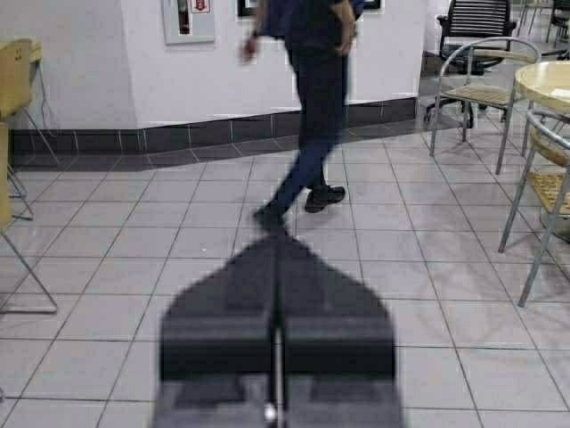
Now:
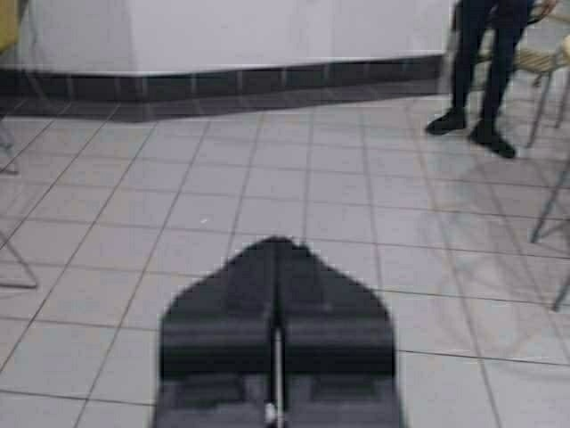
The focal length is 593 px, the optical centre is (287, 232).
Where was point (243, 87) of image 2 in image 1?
[234, 135]
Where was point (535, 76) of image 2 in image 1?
[502, 112]
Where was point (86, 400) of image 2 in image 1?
[107, 401]
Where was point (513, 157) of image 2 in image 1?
[482, 182]
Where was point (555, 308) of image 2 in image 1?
[520, 304]
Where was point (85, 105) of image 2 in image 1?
[91, 158]
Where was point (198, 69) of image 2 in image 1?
[193, 119]
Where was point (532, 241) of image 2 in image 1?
[499, 251]
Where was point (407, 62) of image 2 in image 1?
[383, 105]
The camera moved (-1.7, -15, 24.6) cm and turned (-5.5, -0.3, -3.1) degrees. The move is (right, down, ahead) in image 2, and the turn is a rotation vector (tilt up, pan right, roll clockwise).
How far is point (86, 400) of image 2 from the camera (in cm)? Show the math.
Match in image 1: (107, 401)
Lens distortion: small
Corrected for the turn = (107, 401) rotated by (5.5, 0.3, 3.1) degrees = (107, 331)
Parallax in y = 331 - 400 = -69 px
Pixels from centre = 331 - 232 = 99 px
Depth = (focal length × move down - pixels from centre × move ahead) / parallax = (593 × (-15) - 99 × 24.6) / (-69) = (-8895 - 2435.4) / (-69) = -11330.4 / (-69) = 164.2 cm
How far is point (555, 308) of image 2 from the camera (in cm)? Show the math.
Match in image 1: (520, 304)
Lens distortion: small
Corrected for the turn = (520, 304) rotated by (5.5, 0.3, 3.1) degrees = (519, 259)
Parallax in y = 259 - 308 = -49 px
Pixels from centre = 259 - 232 = 27 px
Depth = (focal length × move down - pixels from centre × move ahead) / parallax = (593 × (-15) - 27 × 24.6) / (-49) = (-8895 - 664.2) / (-49) = -9559.2 / (-49) = 195.1 cm
